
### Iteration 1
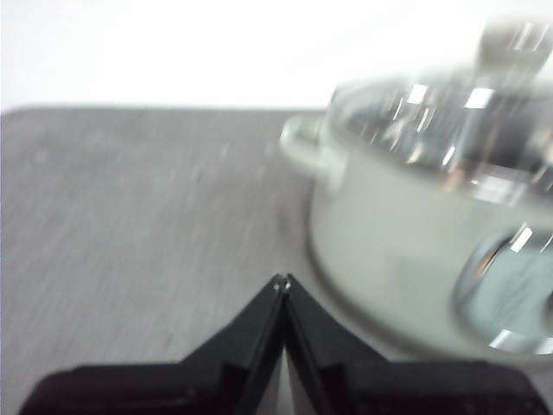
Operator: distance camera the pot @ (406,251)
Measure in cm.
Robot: 24.2 cm

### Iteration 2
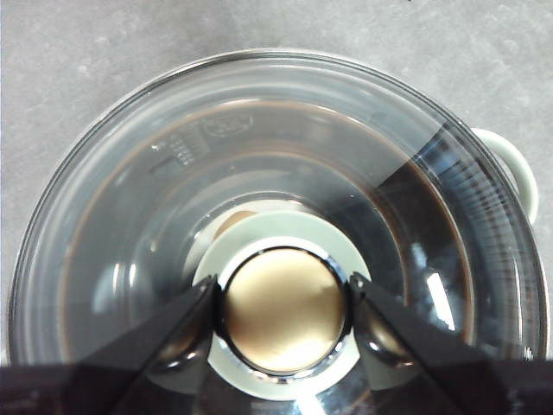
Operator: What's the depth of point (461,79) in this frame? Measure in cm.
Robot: 36.2 cm
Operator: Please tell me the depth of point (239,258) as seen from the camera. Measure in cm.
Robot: 14.7 cm

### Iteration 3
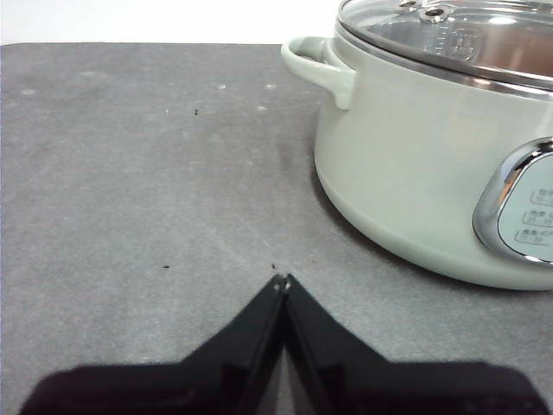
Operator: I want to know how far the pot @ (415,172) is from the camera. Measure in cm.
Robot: 21.9 cm
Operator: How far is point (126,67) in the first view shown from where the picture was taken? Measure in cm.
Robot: 68.7 cm
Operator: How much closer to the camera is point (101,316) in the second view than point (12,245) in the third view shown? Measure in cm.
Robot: 7.6 cm
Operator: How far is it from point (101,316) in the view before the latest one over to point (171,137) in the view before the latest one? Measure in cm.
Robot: 10.0 cm
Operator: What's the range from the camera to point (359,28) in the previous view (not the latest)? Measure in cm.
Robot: 36.8 cm
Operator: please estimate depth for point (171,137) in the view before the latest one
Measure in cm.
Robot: 20.8 cm
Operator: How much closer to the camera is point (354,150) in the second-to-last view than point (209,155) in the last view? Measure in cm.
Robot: 16.6 cm
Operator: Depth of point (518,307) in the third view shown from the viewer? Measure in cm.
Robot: 25.2 cm
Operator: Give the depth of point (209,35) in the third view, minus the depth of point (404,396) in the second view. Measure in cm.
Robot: 57.9 cm
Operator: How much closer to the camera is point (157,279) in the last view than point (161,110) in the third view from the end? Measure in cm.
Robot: 44.3 cm
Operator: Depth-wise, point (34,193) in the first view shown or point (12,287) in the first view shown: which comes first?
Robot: point (12,287) in the first view shown
